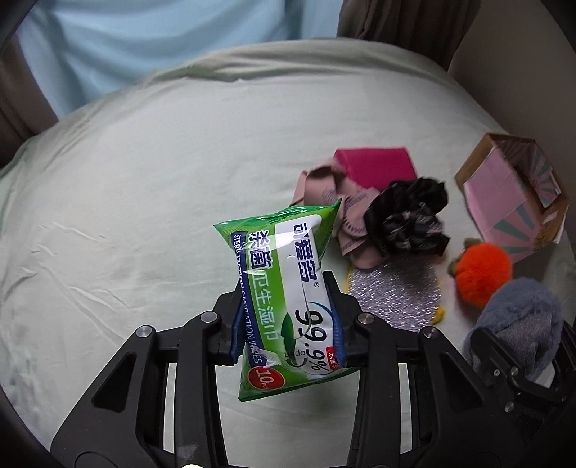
The camera's distance to point (440, 148) is greater than its distance to point (185, 288) by 119 mm.
Of point (368, 99) and point (303, 400), the one farther from the camera is point (368, 99).
As far as I can tell, point (255, 94) is 330 mm from the camera.
The direct distance between point (303, 400) and point (185, 288) works out to 141 mm.
The camera is separated from point (148, 288) by 174 mm.
The range from the camera to point (202, 323) is 73 mm.
